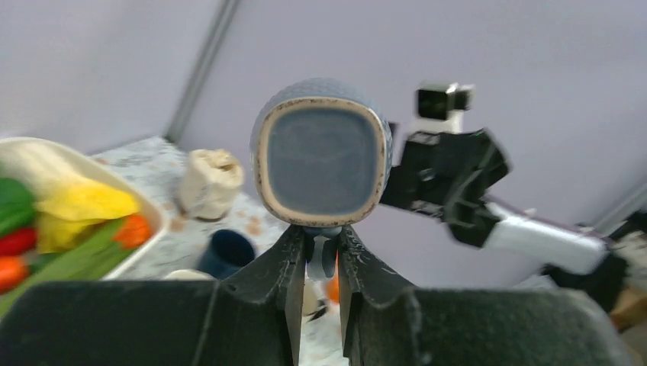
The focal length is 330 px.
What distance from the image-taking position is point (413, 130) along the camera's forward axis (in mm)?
418

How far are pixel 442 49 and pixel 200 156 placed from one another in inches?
22.52

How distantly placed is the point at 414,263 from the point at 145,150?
0.762 metres

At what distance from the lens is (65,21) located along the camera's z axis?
18.26 inches

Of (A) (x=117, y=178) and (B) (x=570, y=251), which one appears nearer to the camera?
(B) (x=570, y=251)

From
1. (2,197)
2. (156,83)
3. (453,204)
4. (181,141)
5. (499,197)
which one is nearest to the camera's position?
(453,204)

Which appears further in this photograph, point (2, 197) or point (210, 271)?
point (210, 271)

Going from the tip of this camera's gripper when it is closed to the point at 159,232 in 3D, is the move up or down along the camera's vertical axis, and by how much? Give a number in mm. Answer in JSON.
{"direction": "down", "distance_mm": 54}

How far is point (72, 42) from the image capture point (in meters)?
0.495

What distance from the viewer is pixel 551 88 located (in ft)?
2.316

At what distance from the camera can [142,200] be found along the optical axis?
550 mm

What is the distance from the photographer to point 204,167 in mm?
659

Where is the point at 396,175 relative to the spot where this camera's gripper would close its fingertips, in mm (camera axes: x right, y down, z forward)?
(89, -32, 250)

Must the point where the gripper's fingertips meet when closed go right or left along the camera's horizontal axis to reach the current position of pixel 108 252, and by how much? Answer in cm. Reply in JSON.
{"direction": "left", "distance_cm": 29.9}

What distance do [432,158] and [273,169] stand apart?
1.038 feet

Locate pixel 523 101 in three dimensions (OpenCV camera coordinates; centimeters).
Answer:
(44.2, -18.9, 72.6)

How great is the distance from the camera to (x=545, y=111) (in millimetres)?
725

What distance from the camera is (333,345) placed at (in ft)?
2.058

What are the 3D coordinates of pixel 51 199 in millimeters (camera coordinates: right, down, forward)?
(-382, 18, 453)

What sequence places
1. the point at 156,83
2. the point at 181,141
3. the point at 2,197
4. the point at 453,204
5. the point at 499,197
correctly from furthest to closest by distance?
the point at 181,141
the point at 499,197
the point at 156,83
the point at 2,197
the point at 453,204

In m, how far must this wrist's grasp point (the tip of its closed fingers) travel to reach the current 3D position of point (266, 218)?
0.710

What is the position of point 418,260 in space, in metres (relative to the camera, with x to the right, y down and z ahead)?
(0.262, 0.207, 0.918)

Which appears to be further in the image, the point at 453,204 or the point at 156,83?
the point at 156,83

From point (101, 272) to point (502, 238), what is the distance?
1.783 feet

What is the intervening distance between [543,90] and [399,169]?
20.91 inches

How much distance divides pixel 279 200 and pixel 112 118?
28.63 inches

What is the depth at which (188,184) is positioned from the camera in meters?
0.672
